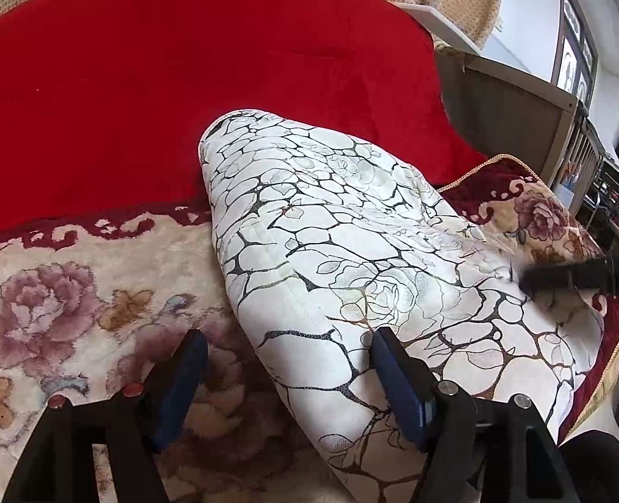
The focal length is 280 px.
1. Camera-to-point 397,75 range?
The range from the camera to point 397,75 is 51 centimeters.
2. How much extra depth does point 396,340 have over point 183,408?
The extra depth of point 396,340 over point 183,408 is 2 centimeters.
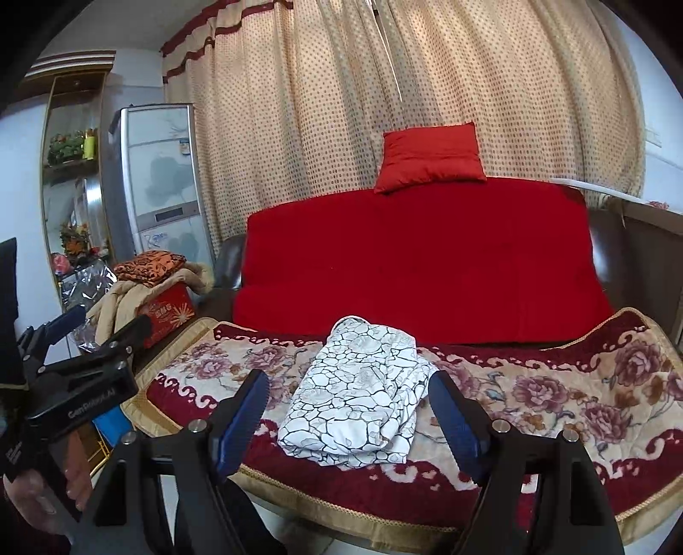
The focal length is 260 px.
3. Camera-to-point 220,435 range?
The range from the camera to point 220,435 is 7 centimeters.
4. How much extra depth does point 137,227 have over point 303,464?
The extra depth of point 137,227 over point 303,464 is 63 centimeters.
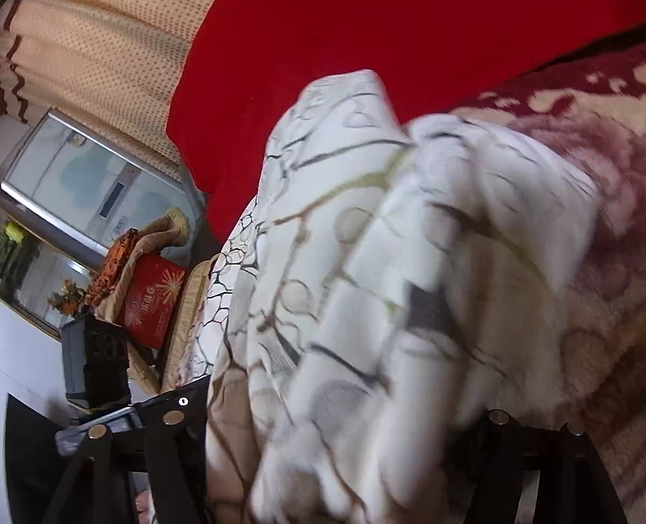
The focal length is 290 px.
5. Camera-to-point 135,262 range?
The range from the camera to point 135,262 is 79 centimeters.
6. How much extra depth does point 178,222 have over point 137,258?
The extra depth of point 178,222 over point 137,258 is 19 centimeters.
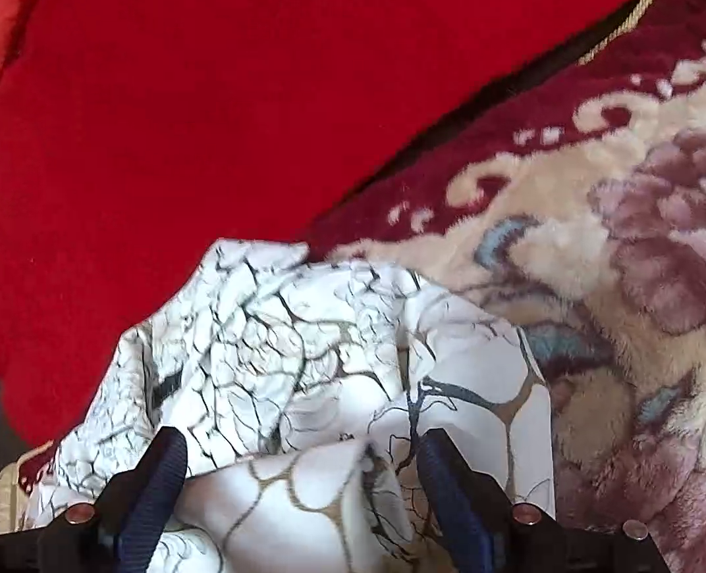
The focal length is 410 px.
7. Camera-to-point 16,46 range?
The range from the camera to point 16,46 is 37 centimeters.
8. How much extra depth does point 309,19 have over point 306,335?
The extra depth of point 309,19 over point 306,335 is 16 centimeters.
